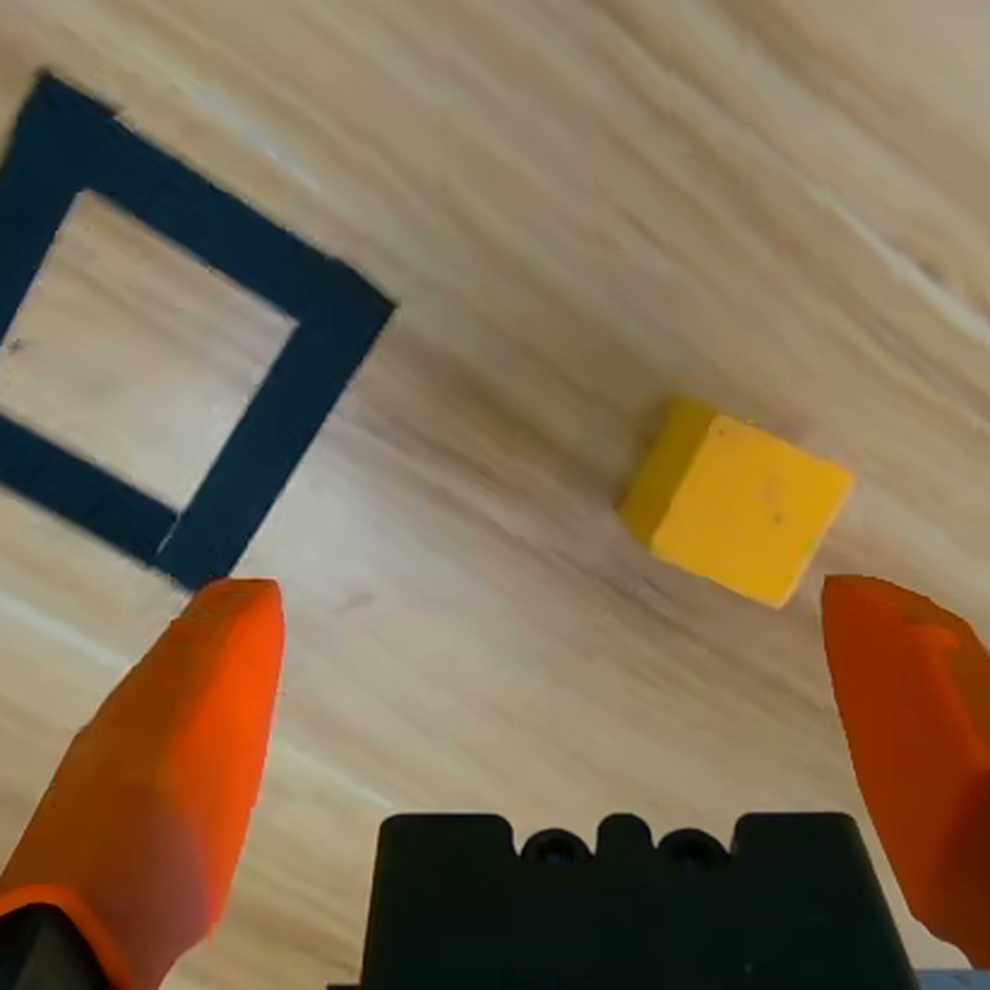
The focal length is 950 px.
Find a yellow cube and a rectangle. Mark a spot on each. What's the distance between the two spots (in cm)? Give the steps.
Yellow cube: pixel (738, 498), depth ≈ 23.4 cm
Rectangle: pixel (130, 359), depth ≈ 25.1 cm
Offset across the image ≈ 16.3 cm
Depth offset = 25.1 - 23.4 = 1.7 cm
Straight-line distance = √(offset across the image² + depth offset²) = √(16.3² + 1.7²) = 16.4 cm
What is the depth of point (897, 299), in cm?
26.2
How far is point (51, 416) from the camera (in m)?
0.254
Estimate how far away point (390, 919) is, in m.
0.073
